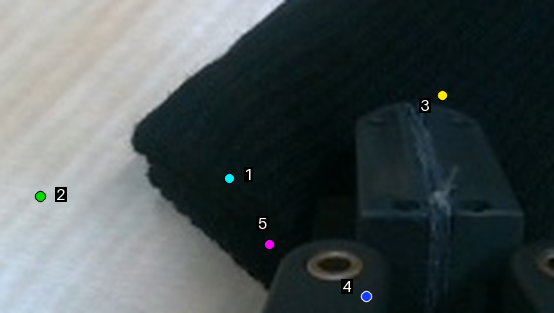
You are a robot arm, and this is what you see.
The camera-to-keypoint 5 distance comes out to 95 mm.
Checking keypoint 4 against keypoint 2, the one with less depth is keypoint 4.
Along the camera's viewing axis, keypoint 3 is 109 mm out.
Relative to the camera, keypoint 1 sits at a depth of 97 mm.
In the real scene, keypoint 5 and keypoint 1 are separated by 11 mm, point to point.
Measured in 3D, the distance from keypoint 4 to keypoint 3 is 52 mm.
